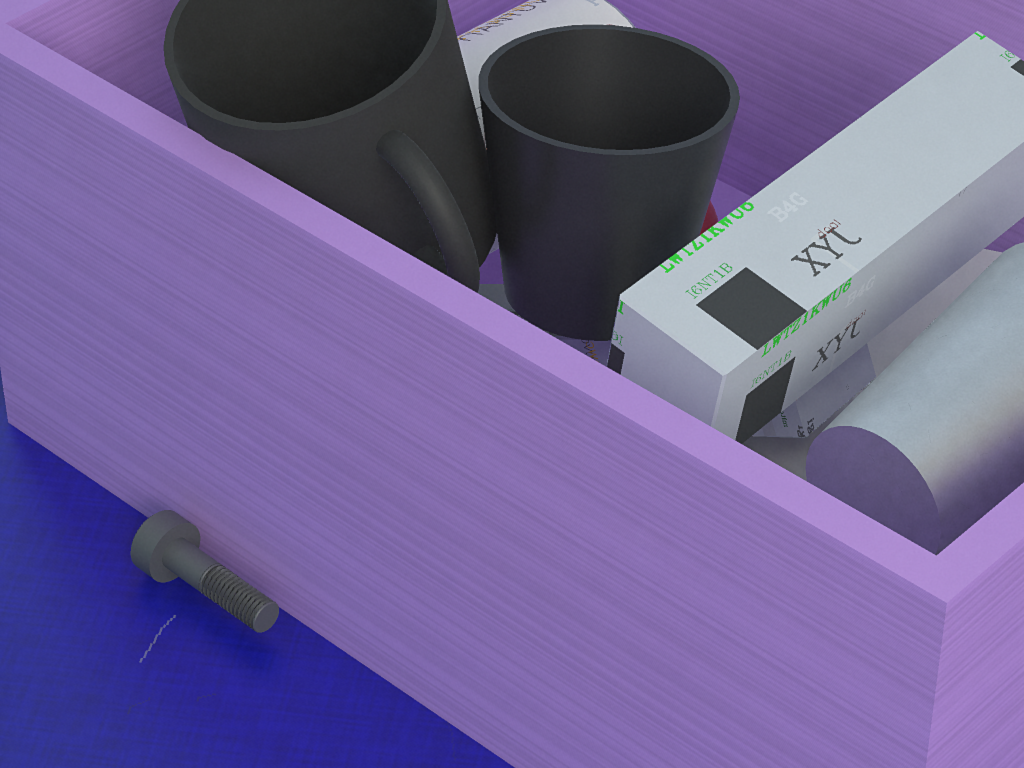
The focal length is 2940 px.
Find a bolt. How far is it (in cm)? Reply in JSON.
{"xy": [182, 557], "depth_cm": 98.8}
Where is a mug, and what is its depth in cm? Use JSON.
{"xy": [362, 146], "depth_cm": 89.5}
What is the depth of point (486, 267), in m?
1.13
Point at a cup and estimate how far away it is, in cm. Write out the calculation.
Position in the image: (596, 197)
Edge pixels: (492, 195), (720, 166)
Span in the image = √((720 − 492)² + (195 − 166)²) = 230 px
True span ≈ 7.3 cm
Depth = focal length × true span / span in the image = 2940 × 7.3 / 230 = 93.3 cm
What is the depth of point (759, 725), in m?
0.83
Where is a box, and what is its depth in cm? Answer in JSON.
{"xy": [832, 247], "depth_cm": 88.0}
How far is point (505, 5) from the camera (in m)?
1.16
